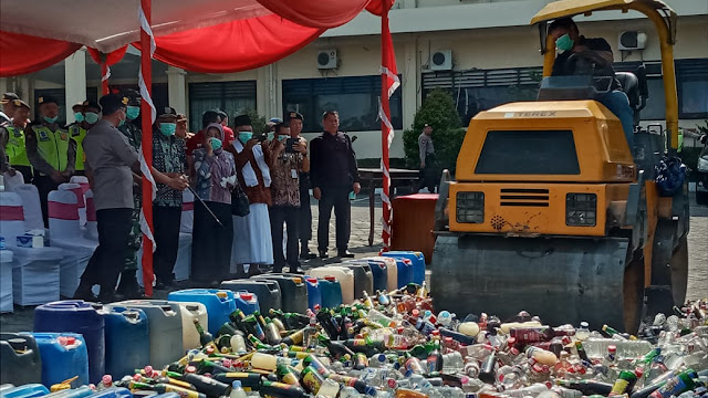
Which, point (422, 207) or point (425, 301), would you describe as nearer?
point (425, 301)

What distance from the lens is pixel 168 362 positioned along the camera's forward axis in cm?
675

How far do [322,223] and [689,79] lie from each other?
16581 millimetres

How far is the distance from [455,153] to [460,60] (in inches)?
172

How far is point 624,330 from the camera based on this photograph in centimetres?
761

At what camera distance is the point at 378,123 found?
28.8 meters

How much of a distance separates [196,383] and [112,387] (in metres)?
0.58

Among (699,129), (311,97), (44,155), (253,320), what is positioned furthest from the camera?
(311,97)

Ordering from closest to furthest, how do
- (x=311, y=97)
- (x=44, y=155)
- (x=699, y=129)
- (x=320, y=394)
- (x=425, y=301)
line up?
(x=320, y=394)
(x=425, y=301)
(x=44, y=155)
(x=699, y=129)
(x=311, y=97)

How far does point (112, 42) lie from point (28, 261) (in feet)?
12.4

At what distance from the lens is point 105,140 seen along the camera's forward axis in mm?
9117

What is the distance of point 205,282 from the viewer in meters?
10.9

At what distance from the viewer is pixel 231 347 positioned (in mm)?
7047

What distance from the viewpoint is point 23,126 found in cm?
1150

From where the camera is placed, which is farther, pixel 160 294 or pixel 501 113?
pixel 160 294

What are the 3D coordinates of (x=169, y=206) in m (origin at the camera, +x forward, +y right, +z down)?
(10.36, -1.94, 0.08)

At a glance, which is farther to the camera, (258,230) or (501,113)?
(258,230)

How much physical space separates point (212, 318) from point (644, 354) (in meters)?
3.15

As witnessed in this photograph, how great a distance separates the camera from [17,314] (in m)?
9.16

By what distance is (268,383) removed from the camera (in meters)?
6.00

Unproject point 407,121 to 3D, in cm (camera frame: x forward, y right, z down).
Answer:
(2891, 158, -229)

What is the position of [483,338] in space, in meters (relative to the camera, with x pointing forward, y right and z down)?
(7.38, 0.97, 1.05)

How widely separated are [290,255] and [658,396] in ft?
21.9
